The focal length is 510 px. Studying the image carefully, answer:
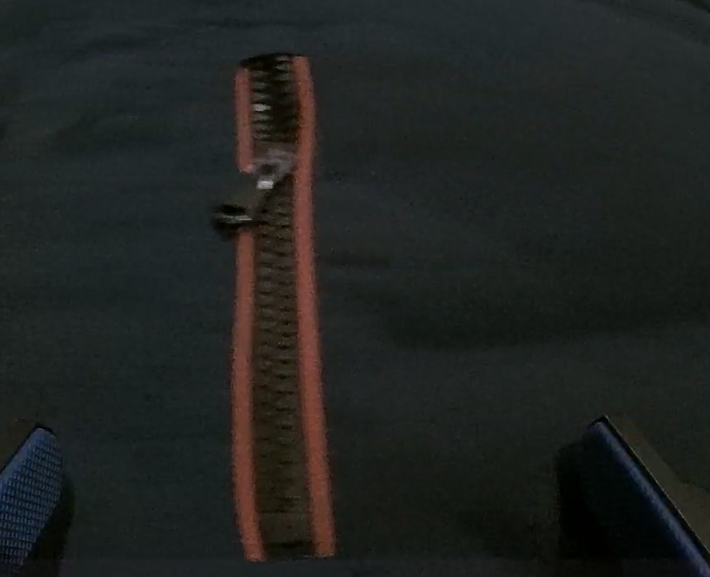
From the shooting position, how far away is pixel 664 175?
0.426 feet

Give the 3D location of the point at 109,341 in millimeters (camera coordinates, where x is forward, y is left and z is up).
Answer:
(108, 54, -13)

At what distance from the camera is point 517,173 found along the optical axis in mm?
128

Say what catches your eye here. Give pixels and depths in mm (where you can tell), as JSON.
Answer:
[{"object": "large dark navy jacket", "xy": [489, 174], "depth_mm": 128}, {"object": "red-edged zipper", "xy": [276, 306]}]

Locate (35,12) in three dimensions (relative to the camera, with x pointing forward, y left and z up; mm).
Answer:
(151, 120, 101)

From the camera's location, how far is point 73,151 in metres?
0.13

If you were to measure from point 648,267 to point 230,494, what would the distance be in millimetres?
111

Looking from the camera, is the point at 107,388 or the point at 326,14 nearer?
the point at 107,388

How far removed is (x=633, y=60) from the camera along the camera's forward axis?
0.14m

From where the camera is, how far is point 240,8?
0.15 m

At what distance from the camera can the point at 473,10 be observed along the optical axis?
0.15 meters

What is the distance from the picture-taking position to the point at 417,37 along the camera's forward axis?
0.14 m

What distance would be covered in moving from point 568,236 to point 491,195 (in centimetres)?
2.2

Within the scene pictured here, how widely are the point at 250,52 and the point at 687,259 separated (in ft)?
0.46

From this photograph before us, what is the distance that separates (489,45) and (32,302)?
0.15 metres

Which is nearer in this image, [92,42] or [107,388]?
[107,388]

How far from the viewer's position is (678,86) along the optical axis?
144 mm
